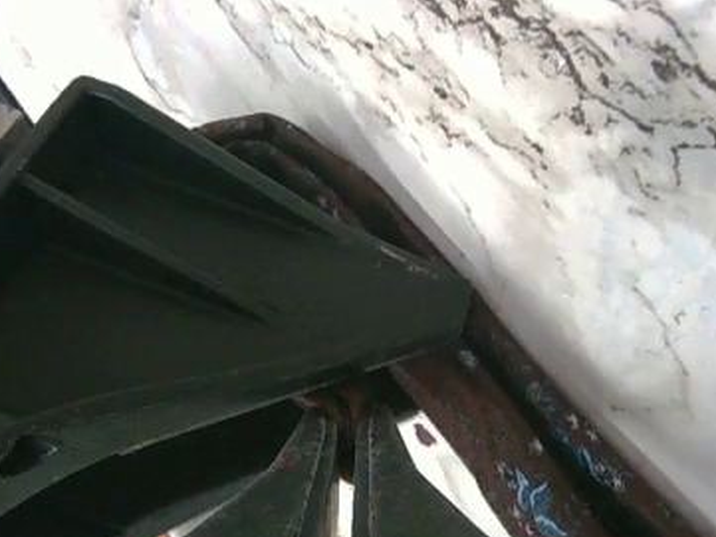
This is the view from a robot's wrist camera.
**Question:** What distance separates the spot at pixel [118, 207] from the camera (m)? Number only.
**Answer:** 0.144

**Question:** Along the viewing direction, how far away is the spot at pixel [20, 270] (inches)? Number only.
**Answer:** 5.3

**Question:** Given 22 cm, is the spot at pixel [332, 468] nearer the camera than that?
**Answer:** yes

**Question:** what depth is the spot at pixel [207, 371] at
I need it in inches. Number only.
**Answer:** 5.1

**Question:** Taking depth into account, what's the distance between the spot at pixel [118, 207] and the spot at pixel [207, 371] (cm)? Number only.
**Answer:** 3.7

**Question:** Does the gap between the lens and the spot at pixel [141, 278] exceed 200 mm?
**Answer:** no

